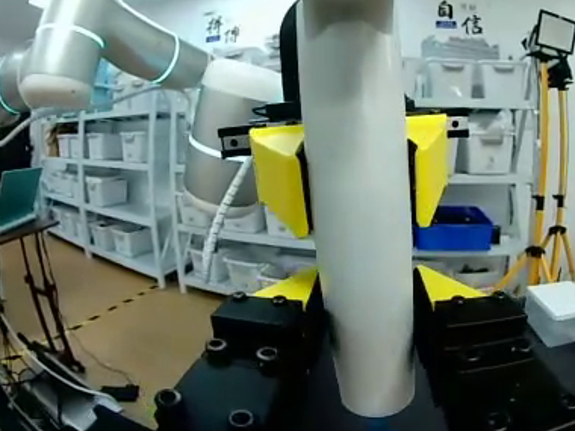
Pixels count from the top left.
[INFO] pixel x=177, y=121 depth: 2.44 meters
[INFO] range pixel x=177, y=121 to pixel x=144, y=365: 1.82 meters
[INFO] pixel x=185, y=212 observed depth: 2.21 meters
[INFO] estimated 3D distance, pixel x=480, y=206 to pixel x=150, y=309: 2.46 meters
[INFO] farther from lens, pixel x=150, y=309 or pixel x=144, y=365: pixel x=150, y=309
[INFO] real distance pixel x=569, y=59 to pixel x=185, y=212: 3.11 meters
